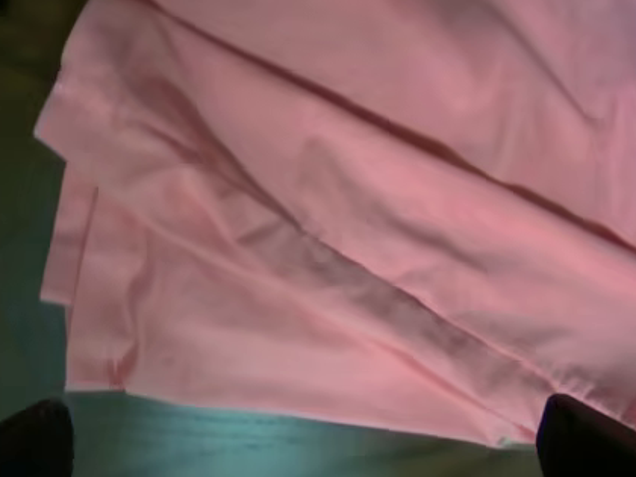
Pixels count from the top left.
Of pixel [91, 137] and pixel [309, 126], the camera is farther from pixel [309, 126].
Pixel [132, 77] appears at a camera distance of 7.2 inches.
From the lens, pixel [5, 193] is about 8.1 inches away.
